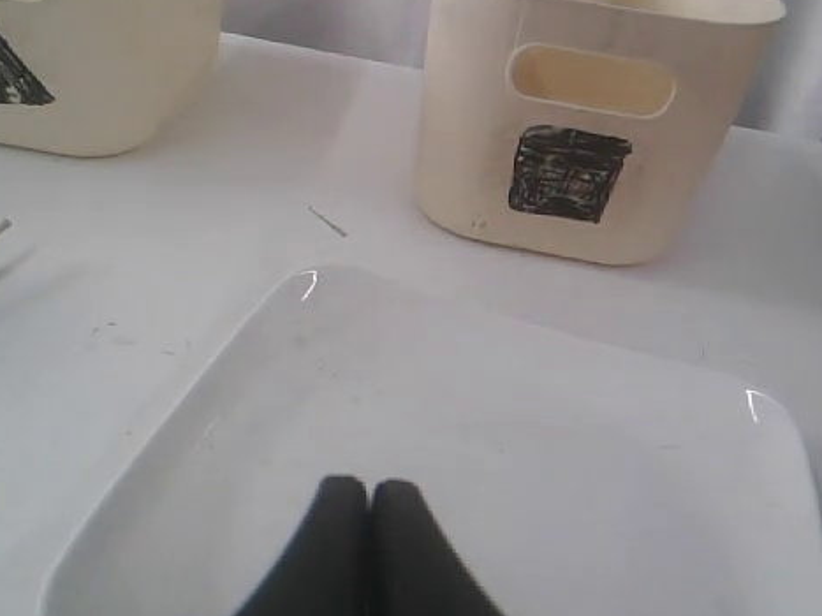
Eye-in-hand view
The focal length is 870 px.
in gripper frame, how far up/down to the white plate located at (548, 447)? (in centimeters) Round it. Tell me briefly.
Move the gripper 12 cm down.
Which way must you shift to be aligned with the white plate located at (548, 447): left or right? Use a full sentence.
To bring the tool in line with the white plate located at (548, 447), nudge it right.
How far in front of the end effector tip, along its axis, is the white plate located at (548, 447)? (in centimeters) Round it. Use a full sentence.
The forward distance from the fingertips along the approach axis to the white plate located at (548, 447) is 22 cm.
